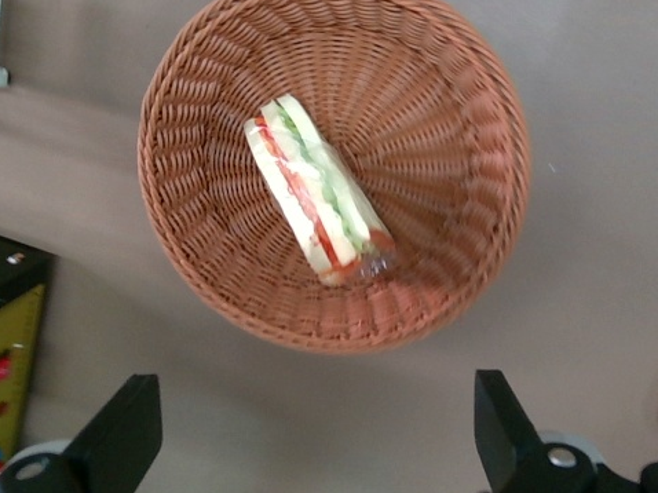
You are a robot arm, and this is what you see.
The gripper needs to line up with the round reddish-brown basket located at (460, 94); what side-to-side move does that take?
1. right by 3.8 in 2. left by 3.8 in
1. right by 3.8 in
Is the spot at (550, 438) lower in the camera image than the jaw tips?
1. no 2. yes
2. yes
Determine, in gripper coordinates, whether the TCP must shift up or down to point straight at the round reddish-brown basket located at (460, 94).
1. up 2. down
1. up
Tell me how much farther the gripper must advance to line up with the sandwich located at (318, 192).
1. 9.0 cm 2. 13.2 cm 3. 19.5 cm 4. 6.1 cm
3. 19.5 cm
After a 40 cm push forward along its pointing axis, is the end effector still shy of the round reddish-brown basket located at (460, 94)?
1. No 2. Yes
1. No
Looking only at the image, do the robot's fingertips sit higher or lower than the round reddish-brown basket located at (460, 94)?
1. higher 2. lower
2. lower
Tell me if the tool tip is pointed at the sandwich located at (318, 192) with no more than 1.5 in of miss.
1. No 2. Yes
2. Yes
